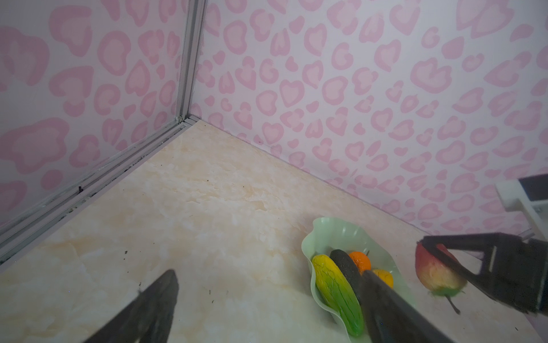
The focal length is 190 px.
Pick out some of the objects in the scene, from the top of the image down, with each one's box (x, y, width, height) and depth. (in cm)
light green bowl: [301, 217, 114, 126], 42.1 cm
orange fruit: [349, 252, 23, 22], 38.4 cm
yellow green cucumber: [312, 255, 53, 82], 31.7 cm

